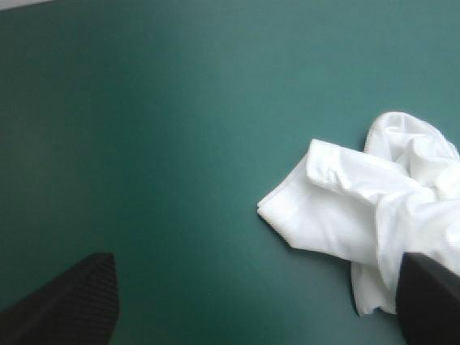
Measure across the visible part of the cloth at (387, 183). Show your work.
Actual span: about 16.2 cm
Opposite edges: (386, 113), (391, 312)
Span in the image = sqrt((391 - 386)^2 + (312 - 113)^2) = 199 px
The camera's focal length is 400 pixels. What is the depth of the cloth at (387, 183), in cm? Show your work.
Depth = focal length * actual span / span in the image = 400 * 16.2 / 199 = 32.6 cm
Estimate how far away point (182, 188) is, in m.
0.323
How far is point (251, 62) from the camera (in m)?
0.361
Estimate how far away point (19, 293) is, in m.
0.295
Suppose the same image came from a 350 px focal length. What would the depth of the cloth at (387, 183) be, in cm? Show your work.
Depth = focal length * actual span / span in the image = 350 * 16.2 / 199 = 28.5 cm
